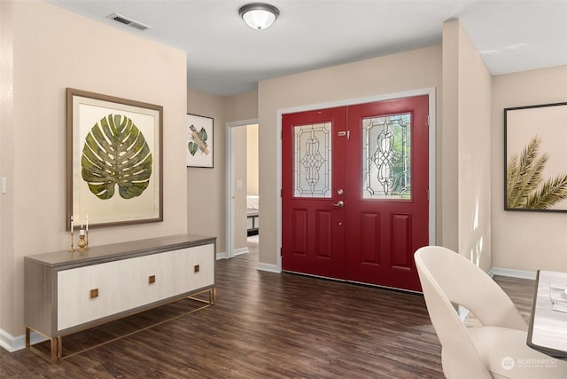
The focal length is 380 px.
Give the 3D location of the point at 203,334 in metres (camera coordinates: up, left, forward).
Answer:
(-1.11, 0.61, 2.91)

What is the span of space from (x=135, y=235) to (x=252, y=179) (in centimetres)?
651

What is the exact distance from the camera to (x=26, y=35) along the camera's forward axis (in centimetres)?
272

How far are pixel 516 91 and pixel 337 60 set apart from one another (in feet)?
7.45

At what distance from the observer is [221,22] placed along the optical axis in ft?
10.7

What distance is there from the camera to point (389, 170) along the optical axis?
409cm

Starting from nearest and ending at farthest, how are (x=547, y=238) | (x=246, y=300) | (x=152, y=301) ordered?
1. (x=152, y=301)
2. (x=246, y=300)
3. (x=547, y=238)

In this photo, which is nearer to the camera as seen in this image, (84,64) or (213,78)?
(84,64)

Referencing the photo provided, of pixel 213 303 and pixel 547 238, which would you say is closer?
pixel 213 303

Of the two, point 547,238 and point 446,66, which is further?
point 547,238

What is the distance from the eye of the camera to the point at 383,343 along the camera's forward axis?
274 centimetres

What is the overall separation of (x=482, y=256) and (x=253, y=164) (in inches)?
257

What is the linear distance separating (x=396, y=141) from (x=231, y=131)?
277 cm

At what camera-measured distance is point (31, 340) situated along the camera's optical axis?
8.90 feet

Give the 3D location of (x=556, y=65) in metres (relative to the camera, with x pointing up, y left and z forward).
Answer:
(1.42, -3.12, 4.35)

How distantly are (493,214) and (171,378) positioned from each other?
4280 millimetres

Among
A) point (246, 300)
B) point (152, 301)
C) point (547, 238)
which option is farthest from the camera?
point (547, 238)

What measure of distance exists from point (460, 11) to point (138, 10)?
101 inches

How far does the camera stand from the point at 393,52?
4.02 meters

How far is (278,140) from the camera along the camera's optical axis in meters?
4.88

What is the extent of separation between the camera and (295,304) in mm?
3615

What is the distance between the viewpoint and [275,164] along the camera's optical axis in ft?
16.1

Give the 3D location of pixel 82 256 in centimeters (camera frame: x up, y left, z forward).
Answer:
(-47, 142, 270)
